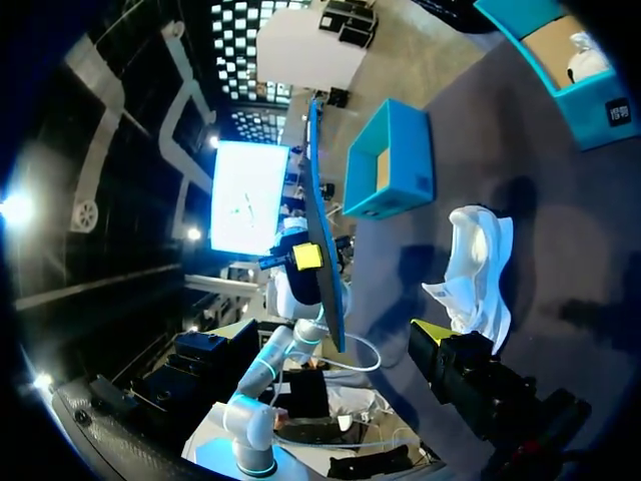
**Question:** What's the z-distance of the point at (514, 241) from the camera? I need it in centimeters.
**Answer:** 26.8

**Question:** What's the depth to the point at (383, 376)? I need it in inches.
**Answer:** 24.4

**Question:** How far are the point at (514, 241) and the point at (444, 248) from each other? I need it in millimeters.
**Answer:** 195

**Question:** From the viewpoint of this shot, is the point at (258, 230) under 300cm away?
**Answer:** Yes

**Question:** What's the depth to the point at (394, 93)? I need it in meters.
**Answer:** 2.236

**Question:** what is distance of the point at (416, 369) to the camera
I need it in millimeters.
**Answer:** 469

